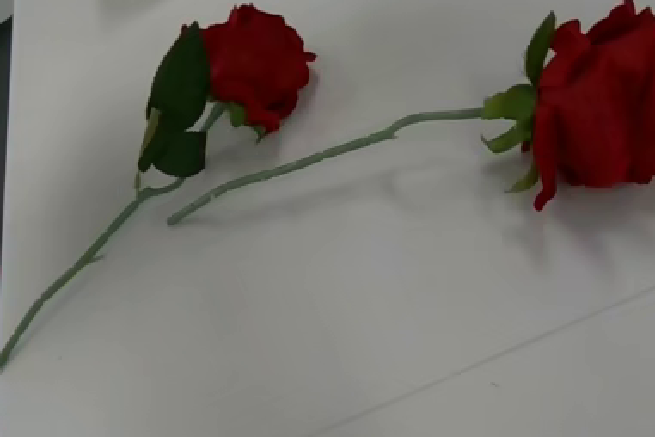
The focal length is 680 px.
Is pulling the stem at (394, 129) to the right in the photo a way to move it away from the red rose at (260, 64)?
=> yes
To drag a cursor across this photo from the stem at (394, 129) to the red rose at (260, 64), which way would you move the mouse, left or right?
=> left
